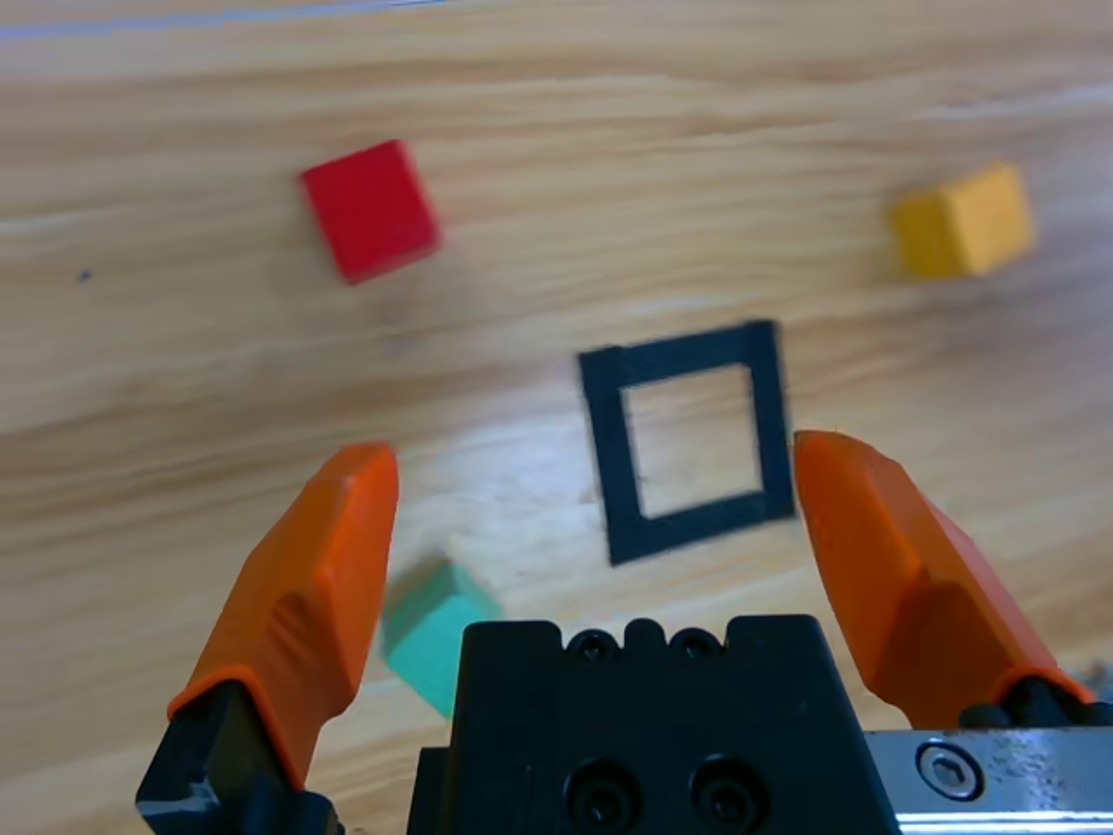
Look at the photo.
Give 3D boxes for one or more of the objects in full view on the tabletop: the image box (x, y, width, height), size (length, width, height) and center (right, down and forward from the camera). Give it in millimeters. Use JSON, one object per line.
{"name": "yellow cube", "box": [890, 164, 146, 114], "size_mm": [43, 42, 40], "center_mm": [190, -91, 325]}

